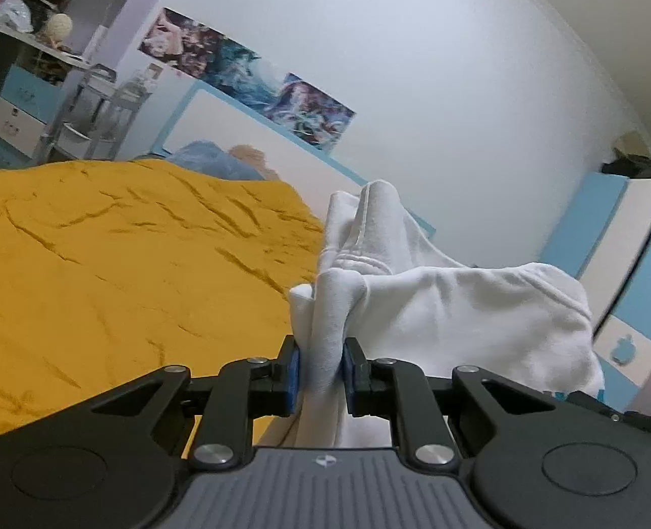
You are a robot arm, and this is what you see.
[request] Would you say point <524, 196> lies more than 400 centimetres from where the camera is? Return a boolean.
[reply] false
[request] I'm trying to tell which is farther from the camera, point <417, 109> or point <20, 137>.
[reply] point <417, 109>
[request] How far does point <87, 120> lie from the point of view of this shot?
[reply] approx. 144 centimetres
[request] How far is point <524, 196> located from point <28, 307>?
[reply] approx. 252 centimetres
